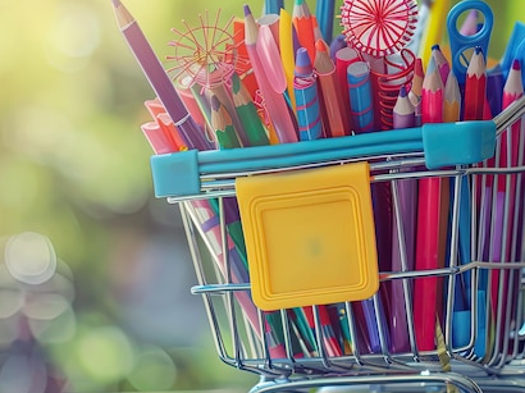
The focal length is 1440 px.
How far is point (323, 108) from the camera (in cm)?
65.1
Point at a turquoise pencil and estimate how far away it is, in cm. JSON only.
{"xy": [327, 1], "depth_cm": 71.7}
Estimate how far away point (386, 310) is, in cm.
66.6
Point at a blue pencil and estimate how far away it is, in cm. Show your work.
Location: (306, 99)
Endpoints: (300, 49), (311, 140)
Size in pixels = sqrt((311 - 300)^2 + (140 - 49)^2) = 92 px
Physical size: about 4.0 cm
Distance = focal length * physical size / size in pixels = 1440 * 4.0 / 92 = 62.6 cm
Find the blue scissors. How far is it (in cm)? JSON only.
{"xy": [468, 40], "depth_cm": 68.3}
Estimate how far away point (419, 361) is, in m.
0.66
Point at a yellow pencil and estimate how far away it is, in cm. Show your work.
Location: (287, 53)
Endpoints: (282, 8), (293, 112)
Size in pixels = sqrt((293 - 282)^2 + (112 - 8)^2) = 105 px
Physical size: about 4.8 cm
Distance = focal length * physical size / size in pixels = 1440 * 4.8 / 105 = 65.8 cm
